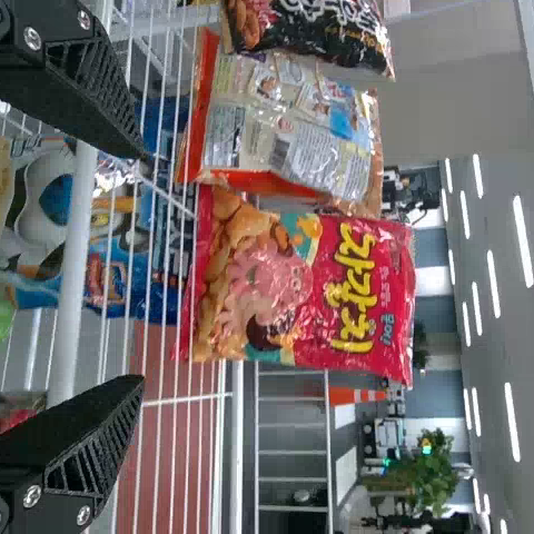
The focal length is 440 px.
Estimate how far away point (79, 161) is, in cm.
27.1
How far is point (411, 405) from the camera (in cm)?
725.9
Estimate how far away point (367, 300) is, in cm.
42.4
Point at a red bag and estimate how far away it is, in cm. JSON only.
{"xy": [308, 289], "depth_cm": 40.7}
